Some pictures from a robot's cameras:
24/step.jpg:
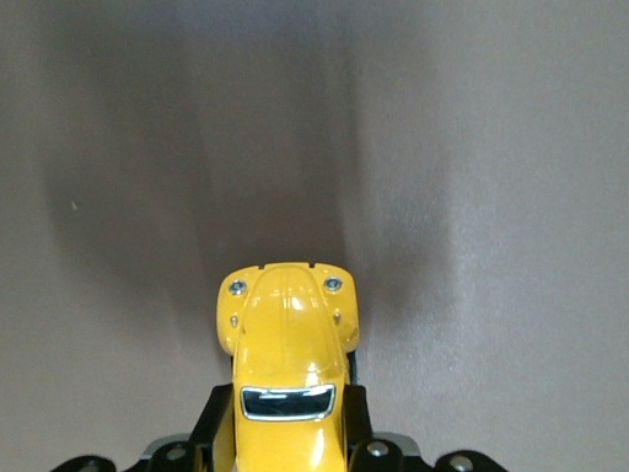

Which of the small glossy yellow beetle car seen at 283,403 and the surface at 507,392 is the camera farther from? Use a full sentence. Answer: Comparing how far the small glossy yellow beetle car seen at 283,403 and the surface at 507,392 are from the camera, the farther is the surface at 507,392.
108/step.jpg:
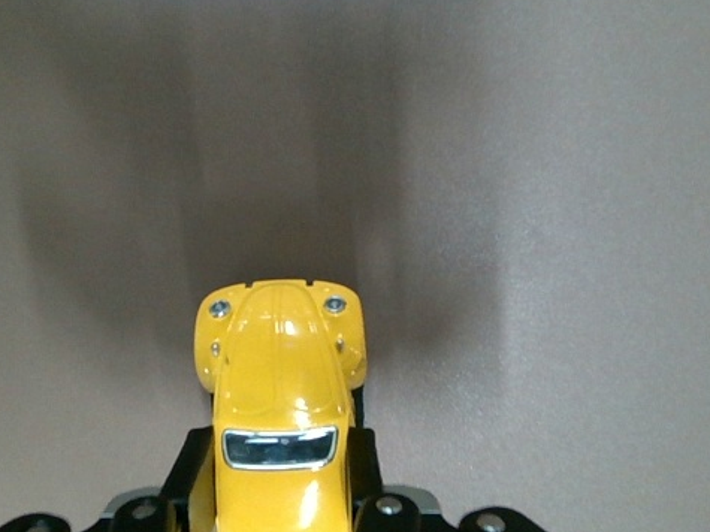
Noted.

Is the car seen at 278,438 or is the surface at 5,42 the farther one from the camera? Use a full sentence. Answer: Comparing the surface at 5,42 and the car seen at 278,438, the more distant object is the surface at 5,42.
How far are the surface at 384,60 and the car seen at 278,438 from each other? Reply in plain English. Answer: Straight-line distance, the surface at 384,60 to the car seen at 278,438: 10.2 cm.
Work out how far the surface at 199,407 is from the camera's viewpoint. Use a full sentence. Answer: In this image, the depth of the surface at 199,407 is roughly 18.3 cm.
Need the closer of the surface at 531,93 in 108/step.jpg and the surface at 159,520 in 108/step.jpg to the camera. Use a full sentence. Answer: In the depth comparison of the surface at 531,93 in 108/step.jpg and the surface at 159,520 in 108/step.jpg, the closer one is the surface at 159,520 in 108/step.jpg.
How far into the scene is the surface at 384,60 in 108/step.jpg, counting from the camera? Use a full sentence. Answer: Looking through the camera, the surface at 384,60 in 108/step.jpg is about 15.5 cm away.
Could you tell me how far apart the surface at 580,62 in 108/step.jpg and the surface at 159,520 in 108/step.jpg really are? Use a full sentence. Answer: The surface at 159,520 in 108/step.jpg lies at a distance from the surface at 580,62 in 108/step.jpg of about 14.8 cm.
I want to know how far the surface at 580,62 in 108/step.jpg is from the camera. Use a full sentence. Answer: Measured from the camera, the surface at 580,62 in 108/step.jpg is 15.3 cm away.
